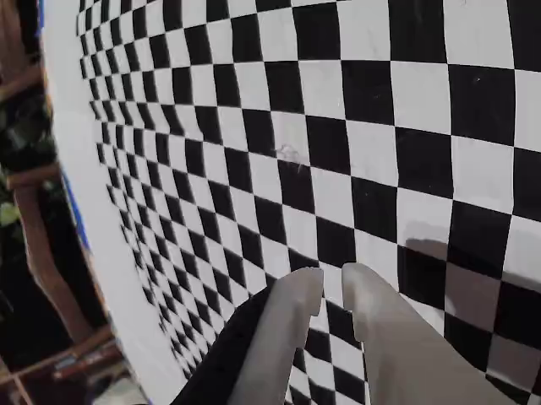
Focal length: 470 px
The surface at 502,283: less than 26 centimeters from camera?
Yes.

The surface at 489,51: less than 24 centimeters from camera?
Yes.

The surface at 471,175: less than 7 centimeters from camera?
No.

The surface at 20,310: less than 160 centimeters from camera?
Yes.

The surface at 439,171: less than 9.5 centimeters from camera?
No.

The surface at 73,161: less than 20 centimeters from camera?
No.

